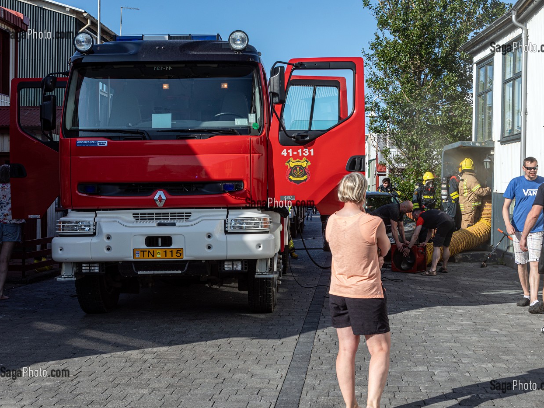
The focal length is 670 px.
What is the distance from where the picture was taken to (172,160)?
7.48 meters

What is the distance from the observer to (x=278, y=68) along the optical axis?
7601 millimetres

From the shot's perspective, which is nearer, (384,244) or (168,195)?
(384,244)

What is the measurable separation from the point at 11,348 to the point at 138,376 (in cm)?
177

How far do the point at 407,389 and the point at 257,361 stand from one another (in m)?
1.49

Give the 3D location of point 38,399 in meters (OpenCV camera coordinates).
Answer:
(-1.71, 1.43, 4.91)

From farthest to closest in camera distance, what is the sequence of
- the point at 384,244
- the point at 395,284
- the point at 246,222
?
1. the point at 395,284
2. the point at 246,222
3. the point at 384,244

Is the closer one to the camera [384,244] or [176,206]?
[384,244]

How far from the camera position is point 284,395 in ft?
16.3

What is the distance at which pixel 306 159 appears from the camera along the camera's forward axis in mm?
8004

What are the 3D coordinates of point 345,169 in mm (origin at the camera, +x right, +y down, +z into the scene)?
(884, -419, 7983)

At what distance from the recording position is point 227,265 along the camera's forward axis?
25.0ft

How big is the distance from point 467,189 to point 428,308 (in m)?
8.54

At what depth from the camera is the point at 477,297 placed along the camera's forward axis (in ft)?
32.3

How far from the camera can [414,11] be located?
23.8m

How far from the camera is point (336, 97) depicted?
857 centimetres

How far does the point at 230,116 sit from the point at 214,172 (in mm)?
685

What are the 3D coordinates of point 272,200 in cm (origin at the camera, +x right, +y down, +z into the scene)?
(0, -5, 798)

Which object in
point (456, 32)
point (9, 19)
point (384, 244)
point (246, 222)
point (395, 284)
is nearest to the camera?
point (384, 244)

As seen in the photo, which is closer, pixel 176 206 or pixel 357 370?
pixel 357 370

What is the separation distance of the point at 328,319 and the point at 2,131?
10.8 metres

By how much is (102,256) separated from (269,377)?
281 cm

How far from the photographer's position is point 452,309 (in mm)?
8740
